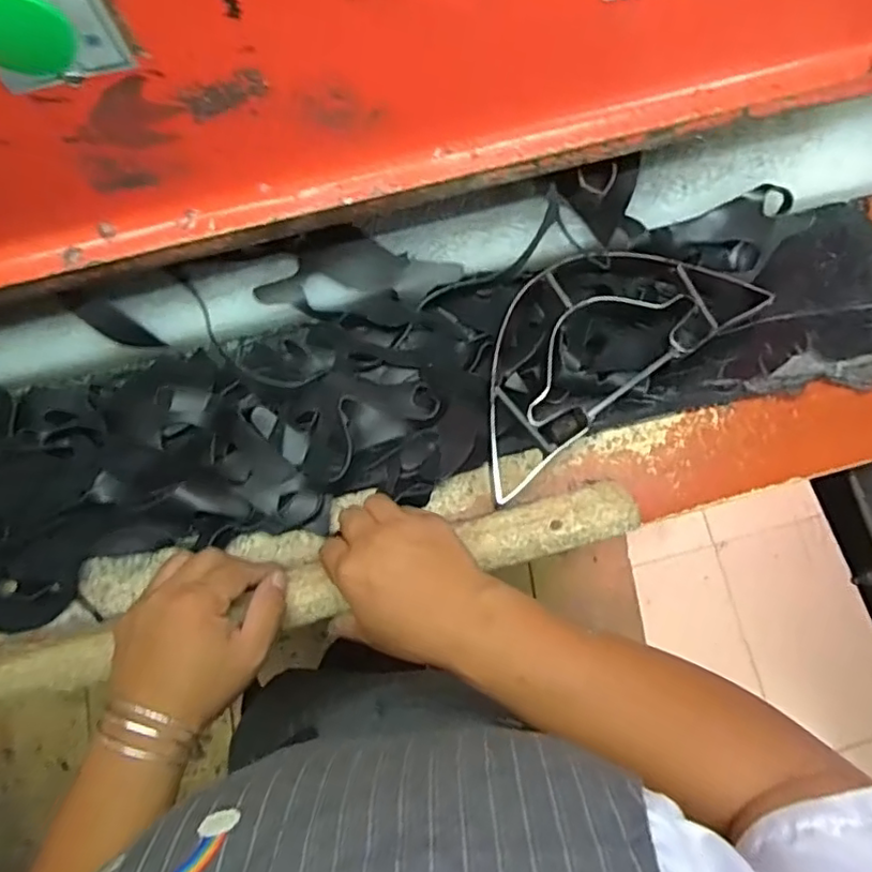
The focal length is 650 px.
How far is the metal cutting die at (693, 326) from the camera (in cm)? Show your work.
Endpoints: (493, 502), (768, 291)
Real size ≈ 26.4 cm
Size in the image = √((768 − 493)² + (502 − 291)²) = 347 px
Distance = focal length × real size / size in the image = 650 × 26.4 / 347 = 49.5 cm
